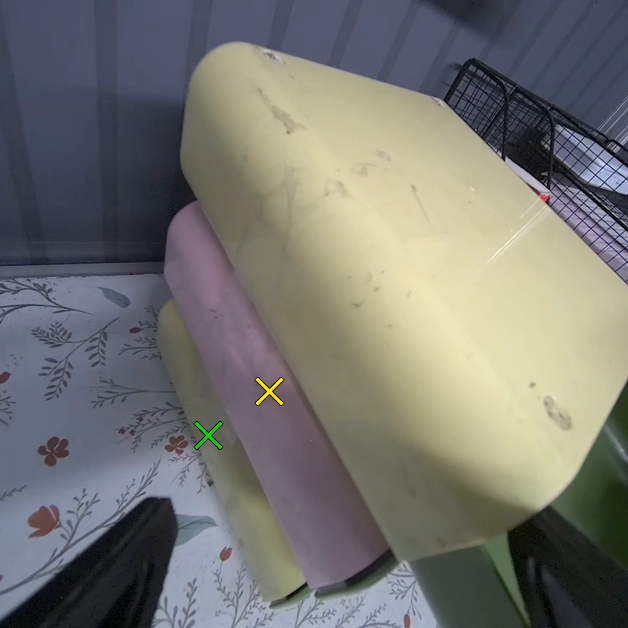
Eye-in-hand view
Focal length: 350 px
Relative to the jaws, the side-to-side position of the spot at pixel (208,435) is 3 inches to the left.
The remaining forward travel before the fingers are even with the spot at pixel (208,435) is 4 inches.
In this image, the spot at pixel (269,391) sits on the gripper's left.
